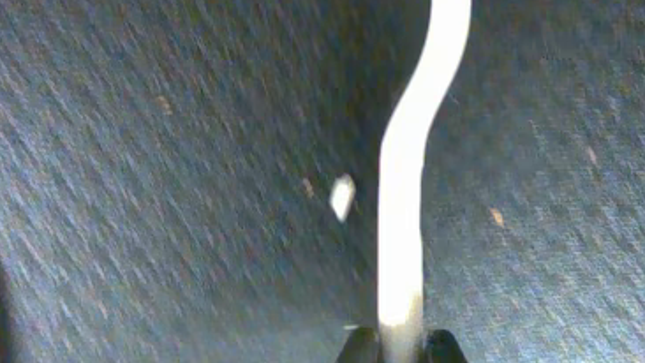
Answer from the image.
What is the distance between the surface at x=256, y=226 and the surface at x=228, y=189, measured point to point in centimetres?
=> 0.8 cm
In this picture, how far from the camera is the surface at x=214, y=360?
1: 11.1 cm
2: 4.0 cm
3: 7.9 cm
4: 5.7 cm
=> 1: 11.1 cm
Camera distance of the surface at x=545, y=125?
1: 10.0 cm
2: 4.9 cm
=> 1: 10.0 cm
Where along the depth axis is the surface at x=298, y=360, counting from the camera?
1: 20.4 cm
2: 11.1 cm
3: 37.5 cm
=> 2: 11.1 cm
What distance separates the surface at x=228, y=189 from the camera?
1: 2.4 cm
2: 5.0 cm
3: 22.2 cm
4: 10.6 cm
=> 4: 10.6 cm
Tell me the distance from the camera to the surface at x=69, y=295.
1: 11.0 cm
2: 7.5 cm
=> 1: 11.0 cm
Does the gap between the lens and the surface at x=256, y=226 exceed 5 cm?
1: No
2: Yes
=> 2: Yes
